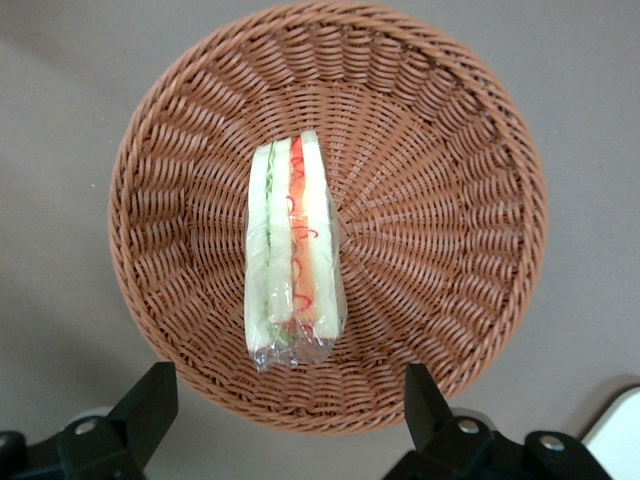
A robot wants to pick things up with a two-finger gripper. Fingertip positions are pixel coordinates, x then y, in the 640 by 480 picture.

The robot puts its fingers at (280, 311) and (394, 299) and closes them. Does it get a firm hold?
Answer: No

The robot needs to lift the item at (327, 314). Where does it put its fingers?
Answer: [[229, 244], [352, 229]]

